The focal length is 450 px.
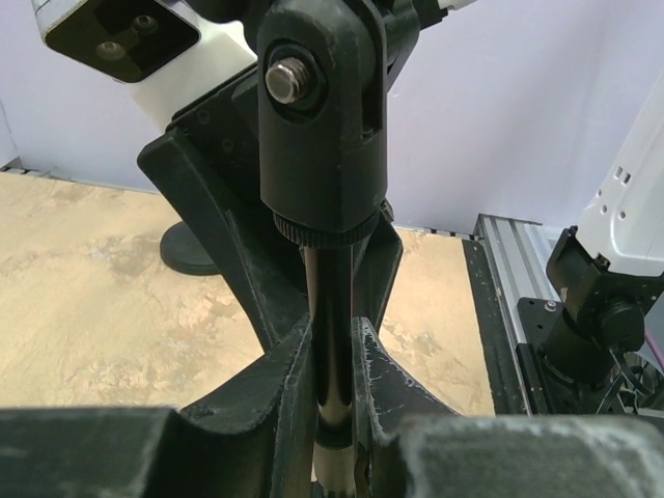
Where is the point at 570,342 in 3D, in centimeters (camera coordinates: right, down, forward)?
(22.3, 8.8, 40.4)

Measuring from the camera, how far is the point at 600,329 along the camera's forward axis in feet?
1.181

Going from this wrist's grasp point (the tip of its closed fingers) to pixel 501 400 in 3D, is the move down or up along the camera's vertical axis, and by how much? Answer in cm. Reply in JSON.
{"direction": "down", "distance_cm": 11.9}

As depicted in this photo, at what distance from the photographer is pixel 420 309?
0.508 m

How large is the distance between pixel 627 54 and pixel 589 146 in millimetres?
122

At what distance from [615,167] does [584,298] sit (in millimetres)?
107

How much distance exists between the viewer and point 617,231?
1.084ft

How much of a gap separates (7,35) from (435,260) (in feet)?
2.165

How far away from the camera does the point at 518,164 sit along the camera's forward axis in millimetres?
631

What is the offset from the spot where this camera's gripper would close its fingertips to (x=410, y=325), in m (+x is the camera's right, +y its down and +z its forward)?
(0.084, 0.058, 0.337)

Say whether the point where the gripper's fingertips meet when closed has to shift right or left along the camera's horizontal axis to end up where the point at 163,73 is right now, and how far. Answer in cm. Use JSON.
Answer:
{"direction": "left", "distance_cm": 7.0}

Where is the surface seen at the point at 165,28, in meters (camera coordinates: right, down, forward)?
(-0.062, -0.082, 0.170)

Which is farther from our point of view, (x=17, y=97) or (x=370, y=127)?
(x=17, y=97)

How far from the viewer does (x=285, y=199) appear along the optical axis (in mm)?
82

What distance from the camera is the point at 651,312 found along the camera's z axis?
1.714 ft

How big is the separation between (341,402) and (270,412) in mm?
48

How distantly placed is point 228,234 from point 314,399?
8.7 centimetres

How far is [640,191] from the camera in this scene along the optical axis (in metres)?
0.311

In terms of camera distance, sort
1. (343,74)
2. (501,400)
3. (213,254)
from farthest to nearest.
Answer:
(501,400) → (213,254) → (343,74)

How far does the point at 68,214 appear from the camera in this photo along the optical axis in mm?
604

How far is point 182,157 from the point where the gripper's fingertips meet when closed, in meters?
0.093

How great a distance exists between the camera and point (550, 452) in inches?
1.21

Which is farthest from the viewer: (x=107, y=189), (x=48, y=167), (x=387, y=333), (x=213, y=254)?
(x=48, y=167)

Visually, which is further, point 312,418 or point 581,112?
point 581,112

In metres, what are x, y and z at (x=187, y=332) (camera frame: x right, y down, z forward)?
(-0.143, 0.083, 0.452)

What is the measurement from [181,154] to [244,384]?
12.1 cm

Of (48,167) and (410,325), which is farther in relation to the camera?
(48,167)
